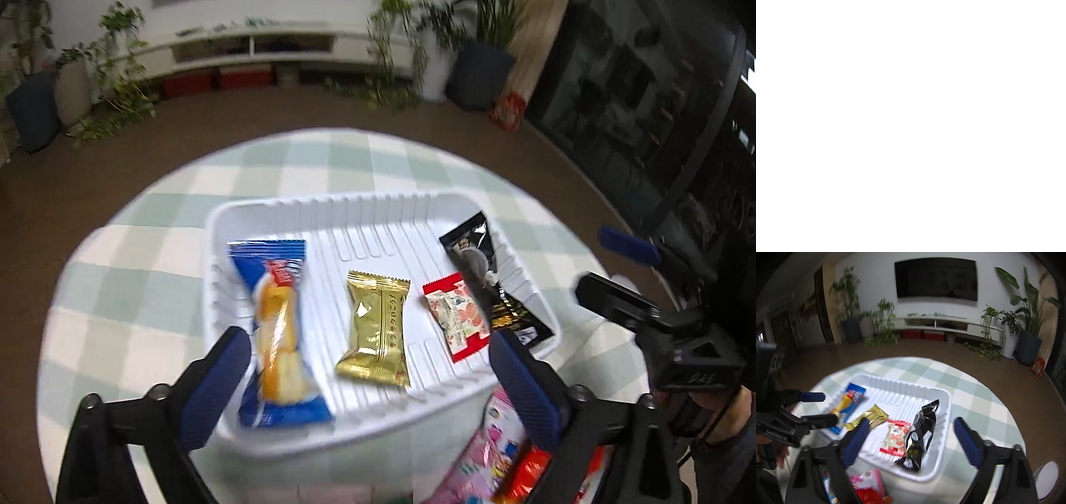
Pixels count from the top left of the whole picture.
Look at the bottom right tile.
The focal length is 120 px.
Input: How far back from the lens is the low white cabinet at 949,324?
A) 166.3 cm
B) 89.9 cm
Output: A
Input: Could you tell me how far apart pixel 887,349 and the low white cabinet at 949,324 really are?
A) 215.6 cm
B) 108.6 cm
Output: B
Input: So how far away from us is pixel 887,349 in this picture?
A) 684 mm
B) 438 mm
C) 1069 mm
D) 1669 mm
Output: D
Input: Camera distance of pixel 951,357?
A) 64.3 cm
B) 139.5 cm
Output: B
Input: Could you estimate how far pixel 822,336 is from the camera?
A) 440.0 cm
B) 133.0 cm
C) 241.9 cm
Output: C
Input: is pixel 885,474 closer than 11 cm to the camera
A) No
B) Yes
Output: A
